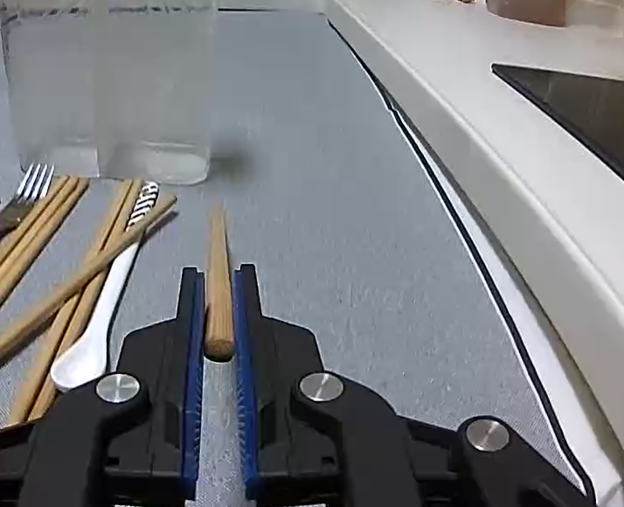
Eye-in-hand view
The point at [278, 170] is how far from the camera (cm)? 38.3 cm
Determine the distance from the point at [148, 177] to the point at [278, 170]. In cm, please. 9.3 cm
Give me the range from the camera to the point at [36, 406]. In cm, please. 19.4 cm
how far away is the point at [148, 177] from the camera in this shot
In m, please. 0.355 m
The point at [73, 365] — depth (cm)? 20.6 cm
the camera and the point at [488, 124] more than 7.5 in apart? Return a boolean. True
